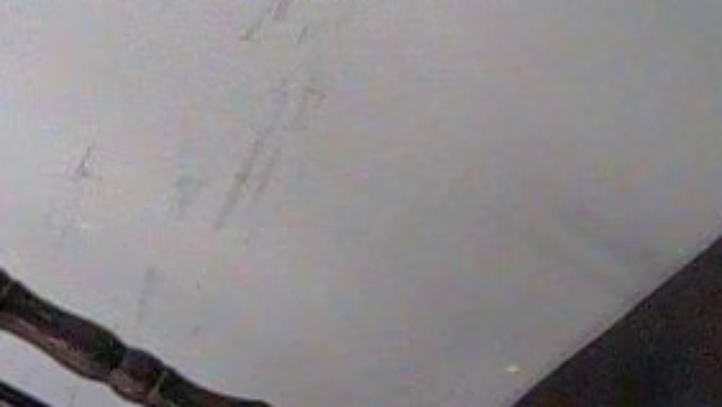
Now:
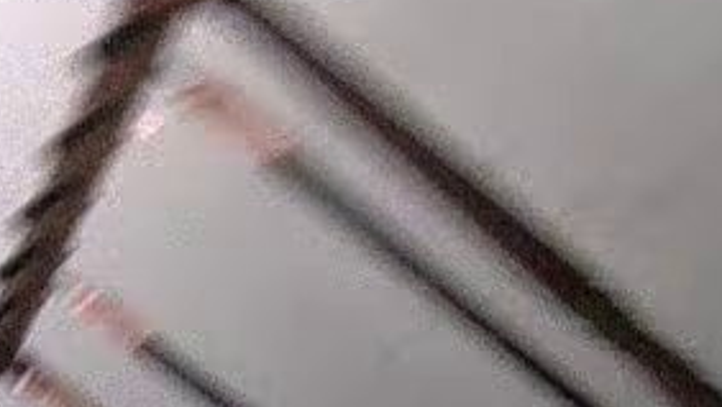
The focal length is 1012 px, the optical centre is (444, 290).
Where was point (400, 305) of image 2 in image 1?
hidden
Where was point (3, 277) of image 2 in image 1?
out of view
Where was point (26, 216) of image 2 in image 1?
out of view
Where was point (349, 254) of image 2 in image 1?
out of view
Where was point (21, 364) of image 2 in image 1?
out of view
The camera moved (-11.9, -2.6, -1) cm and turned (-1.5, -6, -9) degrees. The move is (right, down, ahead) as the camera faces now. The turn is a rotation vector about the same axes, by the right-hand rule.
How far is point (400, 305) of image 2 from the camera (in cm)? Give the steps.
Match in image 1: hidden, so can't triangulate
Depth by eye ≈ 54.6 cm
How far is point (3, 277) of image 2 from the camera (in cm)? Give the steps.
Match in image 1: out of view, so can't triangulate
Depth by eye ≈ 34.7 cm
